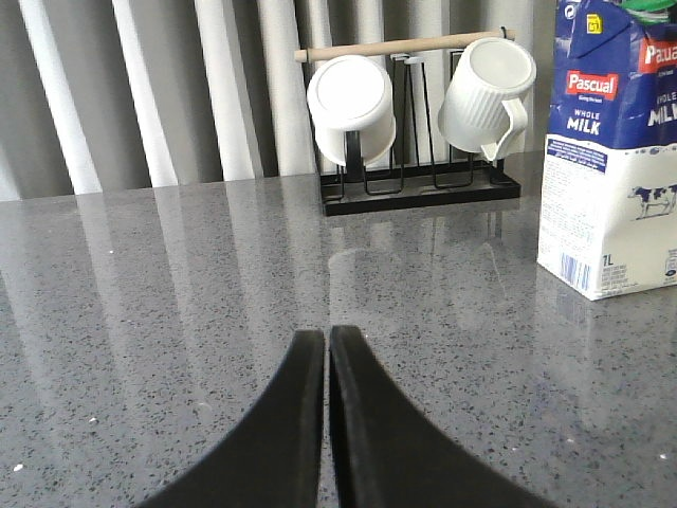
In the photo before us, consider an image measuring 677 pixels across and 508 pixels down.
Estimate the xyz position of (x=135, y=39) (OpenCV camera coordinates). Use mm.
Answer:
(-266, -249, 683)

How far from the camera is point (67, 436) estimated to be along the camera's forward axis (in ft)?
0.94

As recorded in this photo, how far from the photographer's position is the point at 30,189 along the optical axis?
0.79 meters

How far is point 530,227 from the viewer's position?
0.51 metres

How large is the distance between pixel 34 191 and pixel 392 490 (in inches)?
34.17

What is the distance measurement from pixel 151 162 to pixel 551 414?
0.66 metres

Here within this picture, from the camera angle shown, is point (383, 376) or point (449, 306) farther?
point (449, 306)

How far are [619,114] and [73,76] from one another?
2.201ft

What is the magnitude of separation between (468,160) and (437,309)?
0.38 meters

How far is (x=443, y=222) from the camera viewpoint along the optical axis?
53.2 cm

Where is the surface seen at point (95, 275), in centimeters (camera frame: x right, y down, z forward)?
(-22.8, 4.2, 48.8)

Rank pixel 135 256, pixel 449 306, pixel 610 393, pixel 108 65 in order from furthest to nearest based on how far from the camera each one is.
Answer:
1. pixel 108 65
2. pixel 135 256
3. pixel 449 306
4. pixel 610 393

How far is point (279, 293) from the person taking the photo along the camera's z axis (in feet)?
1.38

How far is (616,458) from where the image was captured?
0.24m

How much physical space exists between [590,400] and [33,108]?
795 mm

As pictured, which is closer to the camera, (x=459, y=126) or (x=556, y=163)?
(x=556, y=163)

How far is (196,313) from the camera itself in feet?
1.32

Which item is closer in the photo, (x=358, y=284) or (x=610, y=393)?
(x=610, y=393)

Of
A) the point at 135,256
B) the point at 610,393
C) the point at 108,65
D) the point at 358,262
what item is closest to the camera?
the point at 610,393

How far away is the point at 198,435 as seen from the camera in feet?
0.92

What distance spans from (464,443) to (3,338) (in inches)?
13.65

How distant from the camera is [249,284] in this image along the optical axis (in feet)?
1.45

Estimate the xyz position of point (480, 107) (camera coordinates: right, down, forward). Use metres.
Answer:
(0.142, -0.124, 0.523)
